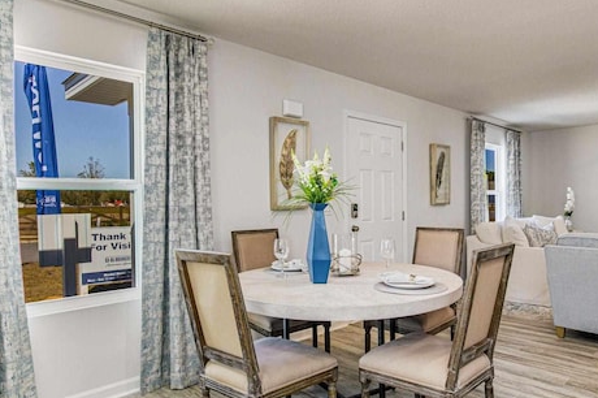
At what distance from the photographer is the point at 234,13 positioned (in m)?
2.98

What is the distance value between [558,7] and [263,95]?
2.17m

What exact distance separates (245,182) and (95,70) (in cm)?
123

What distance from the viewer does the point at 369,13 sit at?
9.51 feet

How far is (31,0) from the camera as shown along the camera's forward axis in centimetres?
268

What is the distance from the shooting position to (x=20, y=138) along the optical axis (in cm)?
272

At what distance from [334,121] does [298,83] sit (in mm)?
521

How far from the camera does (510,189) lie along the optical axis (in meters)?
6.79

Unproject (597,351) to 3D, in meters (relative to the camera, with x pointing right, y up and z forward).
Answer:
(2.32, -1.19, 3.32)

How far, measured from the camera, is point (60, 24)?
9.10 feet

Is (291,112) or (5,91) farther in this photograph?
(291,112)

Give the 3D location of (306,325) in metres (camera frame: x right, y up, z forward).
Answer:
(0.05, -0.83, 2.98)

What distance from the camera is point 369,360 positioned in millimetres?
2114

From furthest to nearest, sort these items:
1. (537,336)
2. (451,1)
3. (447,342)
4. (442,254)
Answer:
(537,336), (442,254), (451,1), (447,342)

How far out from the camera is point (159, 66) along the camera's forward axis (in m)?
3.00

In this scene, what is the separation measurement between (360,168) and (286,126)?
40.1 inches

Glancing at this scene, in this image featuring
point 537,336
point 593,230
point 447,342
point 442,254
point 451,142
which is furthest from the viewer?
point 593,230

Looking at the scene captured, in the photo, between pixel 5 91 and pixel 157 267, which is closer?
pixel 5 91

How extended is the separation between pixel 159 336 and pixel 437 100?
13.2 feet

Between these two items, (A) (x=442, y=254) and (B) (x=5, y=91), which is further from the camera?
(A) (x=442, y=254)

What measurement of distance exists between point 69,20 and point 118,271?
1522 mm

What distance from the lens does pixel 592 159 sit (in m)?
6.83

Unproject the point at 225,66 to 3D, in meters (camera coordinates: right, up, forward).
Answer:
(-0.53, 0.97, 3.48)
